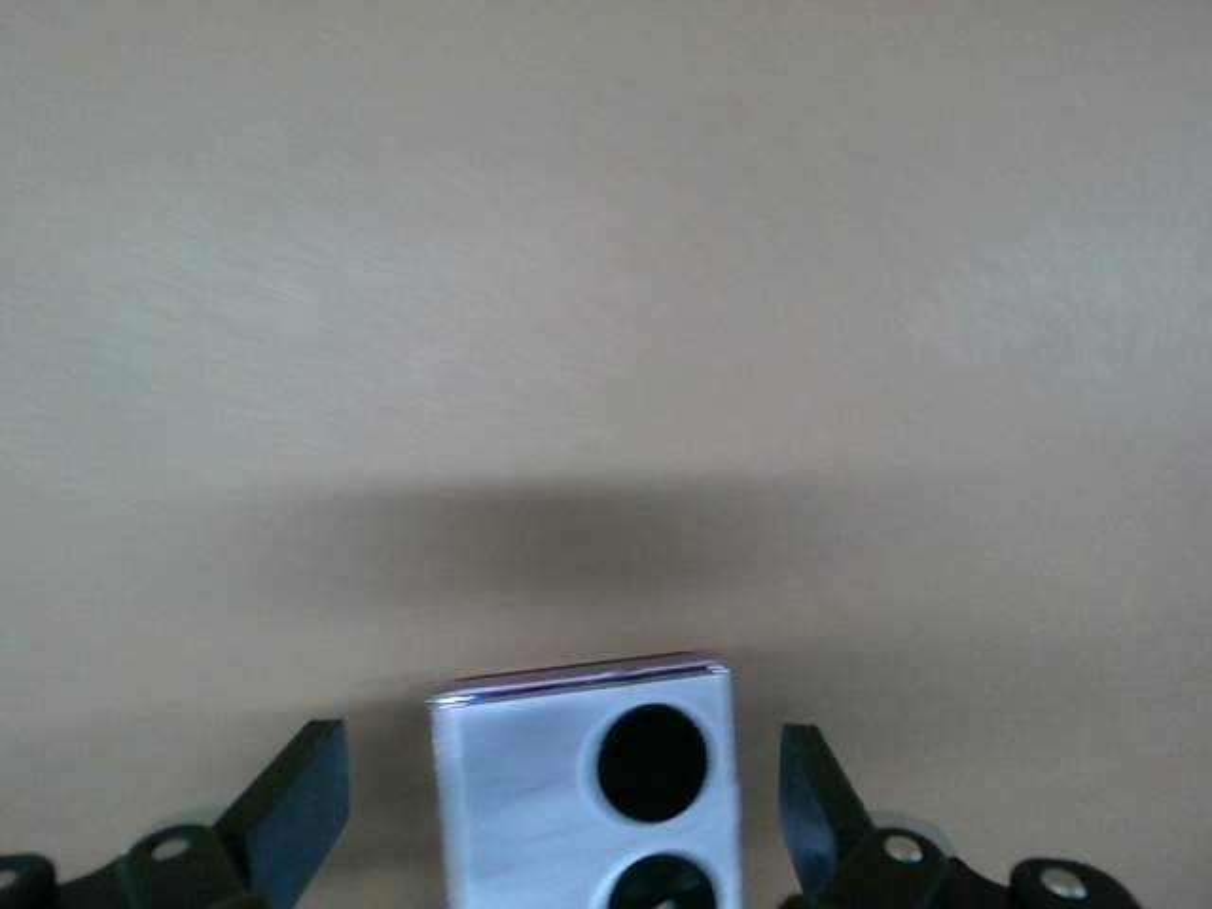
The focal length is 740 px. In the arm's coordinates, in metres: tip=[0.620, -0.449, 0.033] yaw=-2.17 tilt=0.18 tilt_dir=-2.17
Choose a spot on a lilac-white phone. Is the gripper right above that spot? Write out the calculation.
Lilac-white phone: pixel (552, 798)
Spot straight below the gripper: (560, 720)
Error right in the image ≈ -0.003 m
Error up in the image ≈ -0.019 m
Image right, in the arm's axes = (cos(yaw), sin(yaw)) = (cos(-2.17), sin(-2.17)) = (-0.564, -0.826)
Image up, in the arm's axes = (-sin(yaw), cos(yaw)) = (0.826, -0.564)
Move = error right * image right + error up * image up = -0.003 * (-0.564, -0.826) + (-0.019) * (0.826, -0.564) = (-0.014, 0.013) m
Target = tip + move = (0.620, -0.449) + (-0.014, 0.013) = (0.606, -0.436) m
Distance to move = sqrt((-0.014)^2 + 0.013^2) = 0.019 m
Lined up (within 0.02 m)? 0.019 < 0.02, so yes
